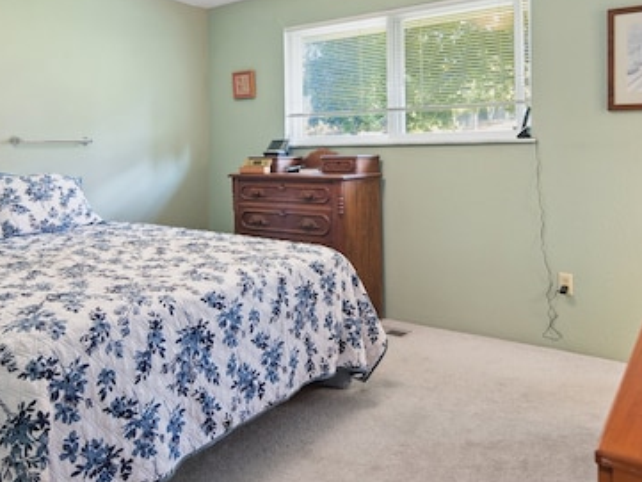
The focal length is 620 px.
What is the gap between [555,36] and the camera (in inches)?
127

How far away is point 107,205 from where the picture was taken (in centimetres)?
412

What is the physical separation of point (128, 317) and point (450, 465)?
3.98 ft

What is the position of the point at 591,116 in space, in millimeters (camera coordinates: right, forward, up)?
(1394, 3156, 642)

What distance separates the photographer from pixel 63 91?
3796 millimetres

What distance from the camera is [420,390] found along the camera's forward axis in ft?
9.31

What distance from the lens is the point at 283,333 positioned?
2.34 metres

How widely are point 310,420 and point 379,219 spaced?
1708 millimetres

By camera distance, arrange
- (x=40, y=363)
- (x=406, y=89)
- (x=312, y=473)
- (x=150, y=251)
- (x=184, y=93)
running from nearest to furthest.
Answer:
1. (x=40, y=363)
2. (x=312, y=473)
3. (x=150, y=251)
4. (x=406, y=89)
5. (x=184, y=93)

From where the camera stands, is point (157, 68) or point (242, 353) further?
point (157, 68)

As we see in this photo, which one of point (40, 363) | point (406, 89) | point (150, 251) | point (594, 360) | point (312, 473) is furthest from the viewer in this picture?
point (406, 89)

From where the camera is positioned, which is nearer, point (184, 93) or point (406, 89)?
point (406, 89)

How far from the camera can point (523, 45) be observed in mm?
3371

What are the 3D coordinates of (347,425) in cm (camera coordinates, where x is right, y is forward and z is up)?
(11, 249, -75)

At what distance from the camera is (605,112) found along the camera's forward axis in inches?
123

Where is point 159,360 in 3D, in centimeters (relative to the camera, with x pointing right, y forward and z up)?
(-48, 183, -35)

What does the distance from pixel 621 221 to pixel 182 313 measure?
7.62 ft

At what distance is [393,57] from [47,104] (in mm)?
2135

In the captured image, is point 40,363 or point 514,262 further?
point 514,262

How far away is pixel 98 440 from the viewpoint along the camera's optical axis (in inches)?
64.3

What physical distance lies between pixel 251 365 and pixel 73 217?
1.84m

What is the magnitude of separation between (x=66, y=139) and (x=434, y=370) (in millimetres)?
2602

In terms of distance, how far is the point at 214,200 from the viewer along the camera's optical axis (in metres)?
4.83
